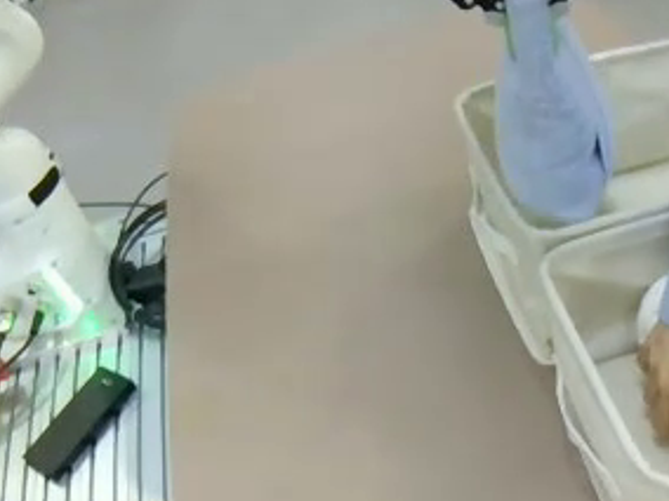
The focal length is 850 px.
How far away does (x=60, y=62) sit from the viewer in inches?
142.08

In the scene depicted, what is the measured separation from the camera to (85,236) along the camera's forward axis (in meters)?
1.083

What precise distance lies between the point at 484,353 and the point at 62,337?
23.73 inches

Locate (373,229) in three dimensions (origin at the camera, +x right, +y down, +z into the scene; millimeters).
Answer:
(39, -22, 867)

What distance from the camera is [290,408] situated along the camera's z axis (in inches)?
28.42

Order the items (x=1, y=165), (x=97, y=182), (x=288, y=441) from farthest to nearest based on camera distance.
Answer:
1. (x=97, y=182)
2. (x=1, y=165)
3. (x=288, y=441)

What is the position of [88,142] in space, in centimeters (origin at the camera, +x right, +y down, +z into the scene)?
(-87.8, -40.3, 298.1)

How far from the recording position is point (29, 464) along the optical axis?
930mm

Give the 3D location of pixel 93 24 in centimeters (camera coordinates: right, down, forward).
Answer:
(-112.6, -107.5, 382.5)

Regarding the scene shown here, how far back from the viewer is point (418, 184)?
0.901m

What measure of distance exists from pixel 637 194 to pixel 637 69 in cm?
12.5

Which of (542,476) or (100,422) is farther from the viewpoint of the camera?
(100,422)

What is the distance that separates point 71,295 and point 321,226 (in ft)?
1.263

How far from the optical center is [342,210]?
0.901m

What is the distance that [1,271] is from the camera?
1059 millimetres

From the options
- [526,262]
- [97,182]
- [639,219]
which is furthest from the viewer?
[97,182]

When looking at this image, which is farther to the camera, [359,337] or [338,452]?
[359,337]

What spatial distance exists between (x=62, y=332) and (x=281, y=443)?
1.625 feet

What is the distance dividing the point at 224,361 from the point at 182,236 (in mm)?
209

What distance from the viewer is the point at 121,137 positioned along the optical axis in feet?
9.640

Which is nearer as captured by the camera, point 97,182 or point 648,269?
point 648,269

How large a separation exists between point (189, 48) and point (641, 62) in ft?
9.083

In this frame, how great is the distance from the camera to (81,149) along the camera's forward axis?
2.958m
